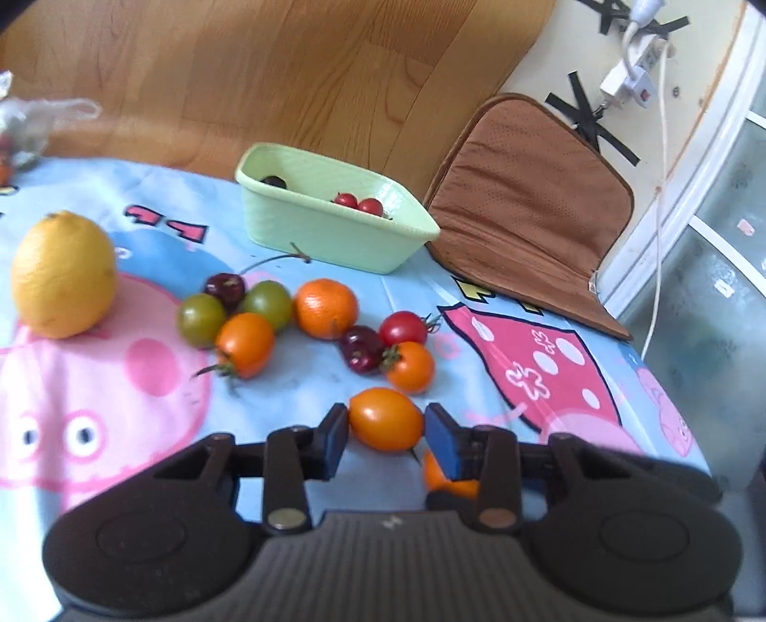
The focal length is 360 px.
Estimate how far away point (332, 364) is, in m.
0.197
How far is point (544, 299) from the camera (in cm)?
39.0
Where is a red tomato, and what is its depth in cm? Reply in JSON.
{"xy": [403, 328], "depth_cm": 21.2}
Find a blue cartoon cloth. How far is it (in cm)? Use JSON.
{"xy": [297, 383], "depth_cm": 17.6}
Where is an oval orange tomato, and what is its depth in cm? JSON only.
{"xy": [386, 426], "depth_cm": 14.3}
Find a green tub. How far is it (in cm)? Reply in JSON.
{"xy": [331, 230], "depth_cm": 25.0}
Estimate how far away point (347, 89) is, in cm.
33.6
